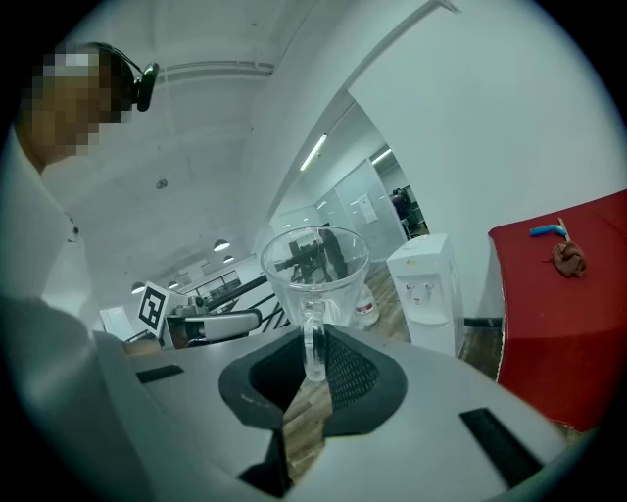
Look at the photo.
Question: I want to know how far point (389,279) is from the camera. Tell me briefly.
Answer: Point (389,279) has a depth from the camera of 2.38 m.

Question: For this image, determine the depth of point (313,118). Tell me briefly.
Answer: Measured from the camera, point (313,118) is 1.18 m away.

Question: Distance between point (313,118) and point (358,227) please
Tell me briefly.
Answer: The distance from point (313,118) to point (358,227) is 2.96 m.

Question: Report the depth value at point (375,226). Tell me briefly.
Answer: Point (375,226) is at a depth of 3.39 m.

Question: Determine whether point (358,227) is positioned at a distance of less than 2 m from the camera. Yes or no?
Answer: No

